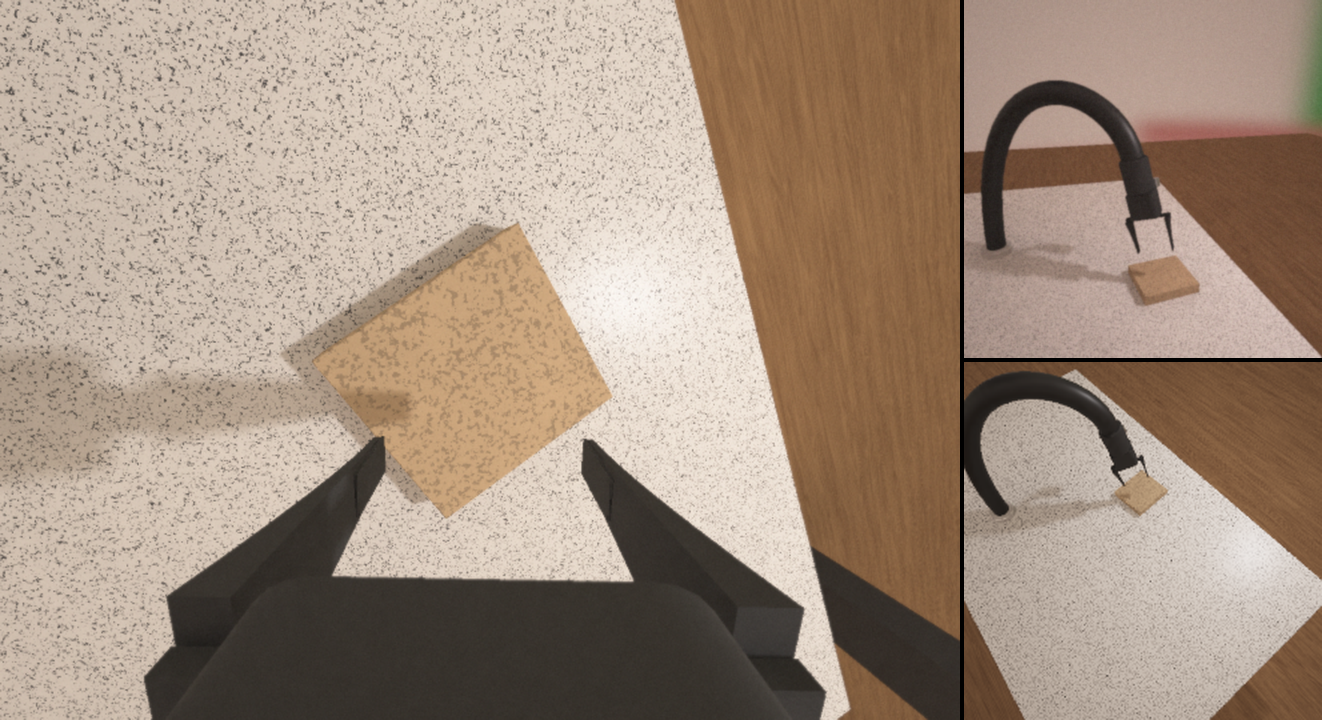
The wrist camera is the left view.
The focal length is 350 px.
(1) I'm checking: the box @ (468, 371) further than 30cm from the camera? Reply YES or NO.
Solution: NO
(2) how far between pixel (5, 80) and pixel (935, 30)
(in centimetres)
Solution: Approximately 190.7cm.
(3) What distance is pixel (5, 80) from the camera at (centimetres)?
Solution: The depth is 16.0cm.
